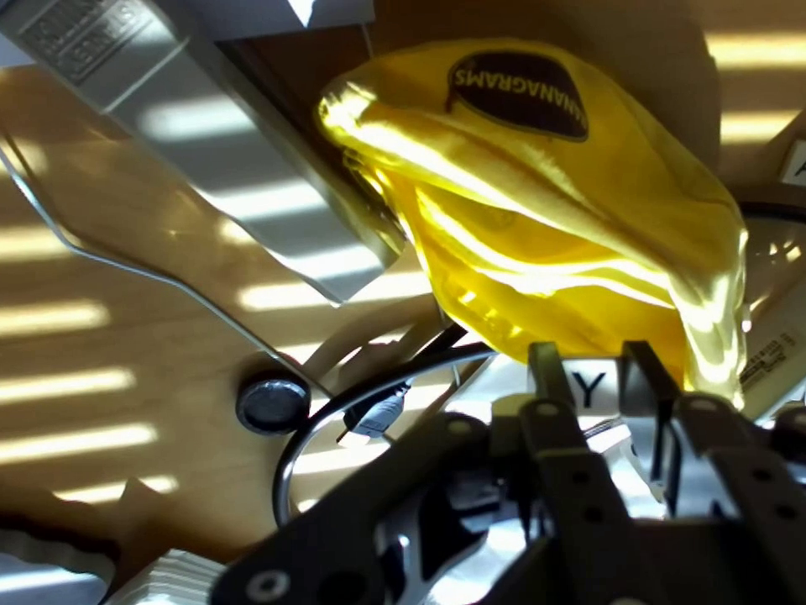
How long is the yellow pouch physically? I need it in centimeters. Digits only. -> 18.5
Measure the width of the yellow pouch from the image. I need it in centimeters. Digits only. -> 10.7
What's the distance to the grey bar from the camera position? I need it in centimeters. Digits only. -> 18.0
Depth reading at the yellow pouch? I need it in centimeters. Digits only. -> 20.7
